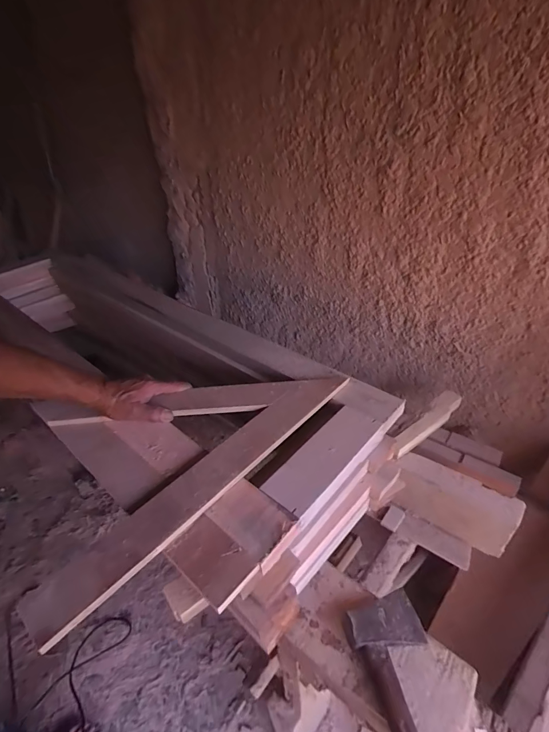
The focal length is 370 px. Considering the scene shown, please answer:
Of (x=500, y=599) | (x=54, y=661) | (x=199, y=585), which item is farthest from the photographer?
(x=54, y=661)

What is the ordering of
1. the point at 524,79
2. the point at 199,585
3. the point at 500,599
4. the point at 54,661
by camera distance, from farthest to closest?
the point at 54,661 > the point at 500,599 > the point at 524,79 > the point at 199,585

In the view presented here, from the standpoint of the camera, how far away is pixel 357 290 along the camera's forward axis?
3.450 ft

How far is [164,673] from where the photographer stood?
3.537 ft

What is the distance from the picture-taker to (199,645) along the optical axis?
3.694ft

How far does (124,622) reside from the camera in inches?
46.44

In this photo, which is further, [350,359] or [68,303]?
[68,303]

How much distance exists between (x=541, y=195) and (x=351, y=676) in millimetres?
901

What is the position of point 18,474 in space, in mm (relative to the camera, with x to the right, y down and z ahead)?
(-1093, 464, 1588)

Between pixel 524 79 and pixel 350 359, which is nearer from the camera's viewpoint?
pixel 524 79

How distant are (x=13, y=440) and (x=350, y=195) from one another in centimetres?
175.7

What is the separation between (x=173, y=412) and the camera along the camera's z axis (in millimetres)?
610

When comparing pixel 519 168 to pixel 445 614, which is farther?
pixel 445 614

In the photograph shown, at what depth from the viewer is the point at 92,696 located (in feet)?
3.40

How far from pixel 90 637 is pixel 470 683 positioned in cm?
111.4

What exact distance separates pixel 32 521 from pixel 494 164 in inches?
72.13

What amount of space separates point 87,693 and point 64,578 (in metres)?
0.99

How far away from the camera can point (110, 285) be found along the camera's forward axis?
1046 mm

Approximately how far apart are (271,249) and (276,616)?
3.099 feet

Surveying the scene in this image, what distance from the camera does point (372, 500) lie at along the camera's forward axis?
0.65 m

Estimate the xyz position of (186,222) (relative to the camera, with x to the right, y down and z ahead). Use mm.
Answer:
(-304, -493, 1282)

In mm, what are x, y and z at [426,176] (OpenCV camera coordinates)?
(339, -422, 830)

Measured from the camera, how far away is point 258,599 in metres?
0.48
